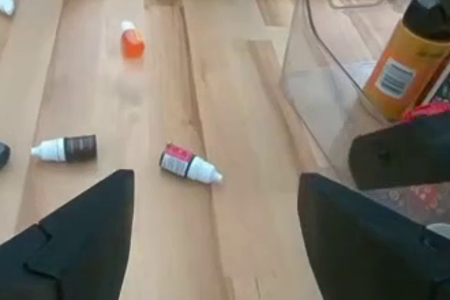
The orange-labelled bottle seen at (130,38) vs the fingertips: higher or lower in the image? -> Higher.
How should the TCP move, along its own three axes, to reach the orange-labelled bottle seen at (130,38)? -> Left: 6.4 cm, down: 3.0 cm, forward: 33.9 cm.
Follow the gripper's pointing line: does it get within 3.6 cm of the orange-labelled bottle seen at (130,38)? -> No.
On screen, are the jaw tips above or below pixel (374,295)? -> Above.
